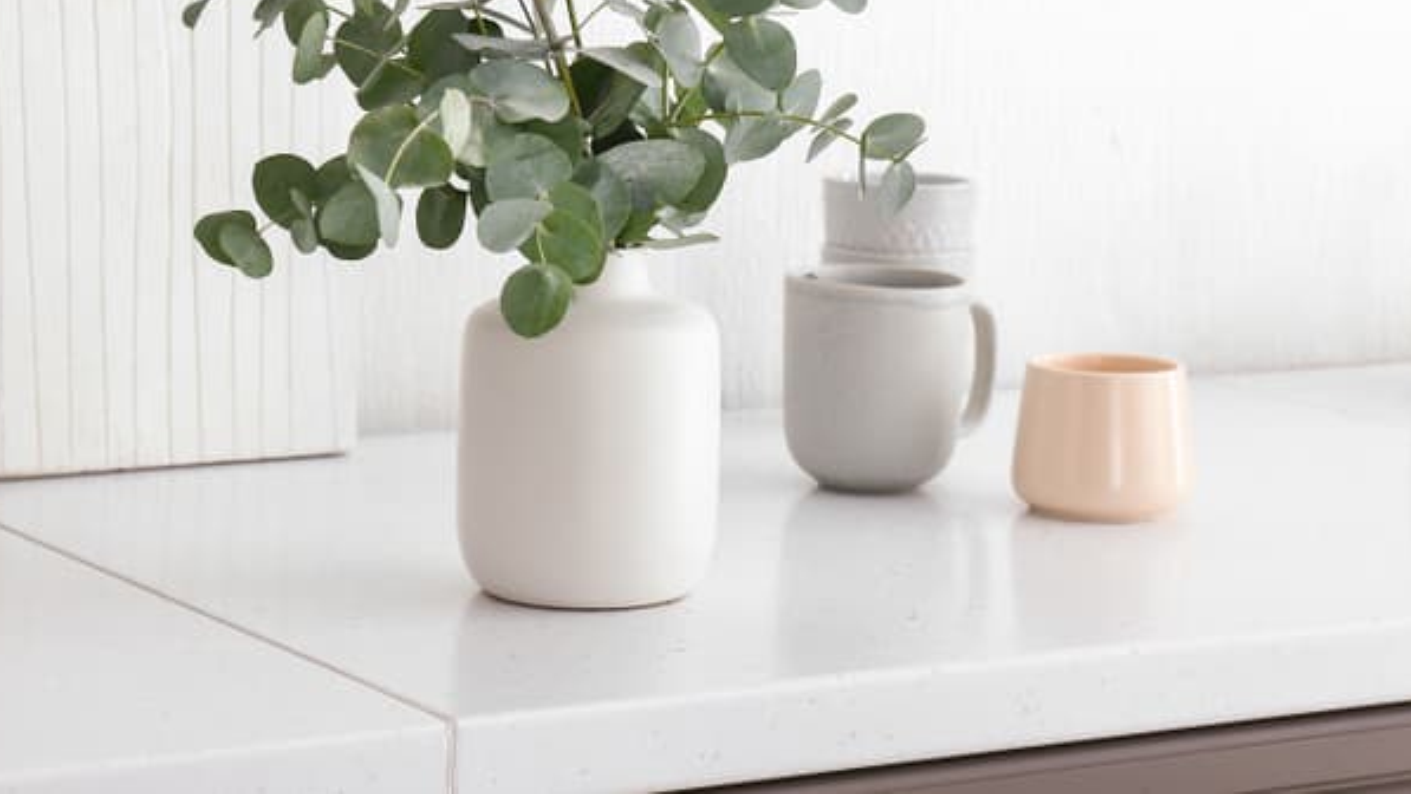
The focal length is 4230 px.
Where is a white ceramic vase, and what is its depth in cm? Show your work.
Position in the image: (592, 447)
Edges: (558, 603), (634, 254)
Apparent span = √((634 − 558)² + (603 − 254)²) = 357 px
True span ≈ 15.3 cm
Distance from the camera = focal length × true span / apparent span = 4230 × 15.3 / 357 = 181.3 cm
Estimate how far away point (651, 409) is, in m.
1.810
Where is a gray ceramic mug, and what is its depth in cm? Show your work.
Position in the image: (882, 374)
Edges: (856, 492), (908, 268)
Apparent span = √((908 − 856)² + (492 − 268)²) = 230 px
True span ≈ 11.1 cm
Distance from the camera = focal length × true span / apparent span = 4230 × 11.1 / 230 = 204.1 cm
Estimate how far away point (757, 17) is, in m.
1.832
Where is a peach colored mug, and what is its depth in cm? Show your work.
Position in the image: (1102, 438)
Edges: (1017, 450), (1187, 424)
Apparent span = √((1187 − 1017)² + (450 − 424)²) = 172 px
True span ≈ 8.1 cm
Distance from the camera = focal length × true span / apparent span = 4230 × 8.1 / 172 = 199.2 cm
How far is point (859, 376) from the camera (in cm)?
204.1
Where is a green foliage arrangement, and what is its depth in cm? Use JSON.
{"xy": [551, 60], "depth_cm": 183.2}
